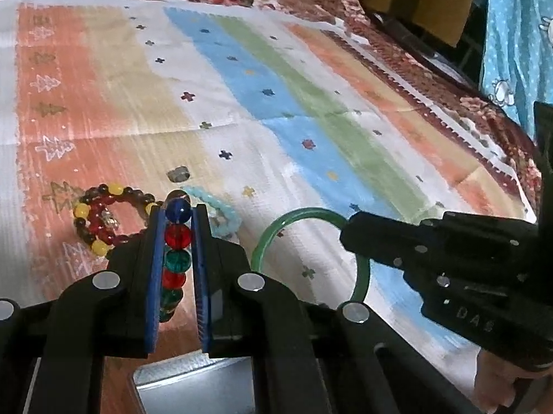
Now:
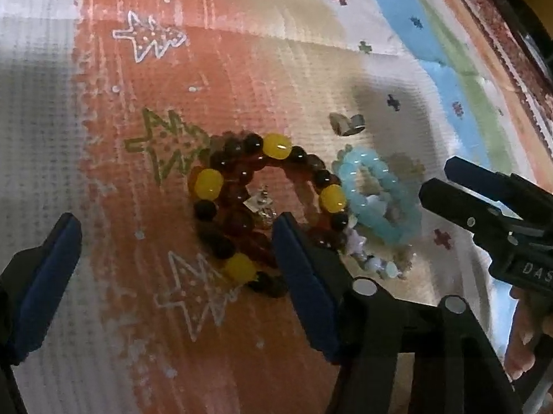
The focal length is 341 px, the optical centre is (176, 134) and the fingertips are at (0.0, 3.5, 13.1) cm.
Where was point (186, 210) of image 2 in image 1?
[71, 223]
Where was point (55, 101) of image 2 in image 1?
[9, 183]
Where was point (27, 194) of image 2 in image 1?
out of view
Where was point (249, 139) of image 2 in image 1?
[100, 187]
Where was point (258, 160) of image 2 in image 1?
[110, 198]
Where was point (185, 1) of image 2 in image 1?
[74, 126]
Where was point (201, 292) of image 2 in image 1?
[78, 258]
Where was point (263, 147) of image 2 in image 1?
[108, 189]
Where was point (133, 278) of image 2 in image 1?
[45, 253]
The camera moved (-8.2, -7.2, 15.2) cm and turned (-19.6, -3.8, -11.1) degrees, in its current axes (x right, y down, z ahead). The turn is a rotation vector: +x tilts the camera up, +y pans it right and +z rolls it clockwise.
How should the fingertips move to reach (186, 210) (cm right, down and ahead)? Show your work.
Same point in image 1: (71, 223)
Lens distortion: small
Without the rotation = (71, 223) rotated by (19.6, 3.8, 11.1) degrees = (94, 86)
Parallax in y = 86 - 210 = -124 px
Pixels from centre = 86 - 134 = -48 px
Depth = (focal length * move down - pixels from centre * move ahead) / parallax = (341 * (-7.2) - (-48) * 15.2) / (-124) = (-2455.2 - (-729.6)) / (-124) = -1725.6 / (-124) = 13.9 cm
Right of the camera = (x - centre x) * depth / focal length = (186 - 176) * 13.9 / 341 = 0.4 cm
Down from the camera = (y - centre y) * depth / focal length = (210 - 134) * 13.9 / 341 = 3.1 cm
From the fingertips = (right, down, depth) - fingertips = (0.4, 3.1, 13.9) - (0.0, 3.5, 13.1) = (0.4, -0.4, 0.8) cm
Between the fingers? maybe
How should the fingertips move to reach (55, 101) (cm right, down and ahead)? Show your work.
Same point in image 1: (9, 183)
Lens distortion: large, but it has little effect on this depth
Without the rotation = (9, 183) rotated by (19.6, 3.8, 11.1) degrees = (38, 35)
Parallax in y = 35 - 101 = -66 px
Pixels from centre = 35 - 134 = -99 px
Depth = (focal length * move down - pixels from centre * move ahead) / parallax = (341 * (-7.2) - (-99) * 15.2) / (-66) = (-2455.2 - (-1504.8)) / (-66) = -950.4 / (-66) = 14.4 cm
Right of the camera ~ -5.4 cm
Down from the camera ~ -1.5 cm
From the fingertips = (right, down, depth) - fingertips = (-5.4, -1.5, 14.4) - (0.0, 3.5, 13.1) = (-5.4, -5.0, 1.3) cm
Between the fingers? no
